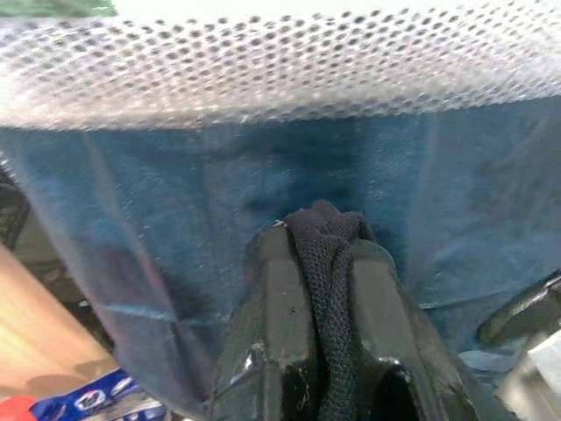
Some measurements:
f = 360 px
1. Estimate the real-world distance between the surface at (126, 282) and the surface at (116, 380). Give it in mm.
364 mm
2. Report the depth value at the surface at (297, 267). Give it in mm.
72 mm
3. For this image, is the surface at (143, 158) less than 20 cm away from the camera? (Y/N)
N
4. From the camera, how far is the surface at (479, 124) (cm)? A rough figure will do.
26 cm
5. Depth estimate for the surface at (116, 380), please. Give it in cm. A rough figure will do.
59 cm
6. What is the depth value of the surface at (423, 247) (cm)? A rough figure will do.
33 cm
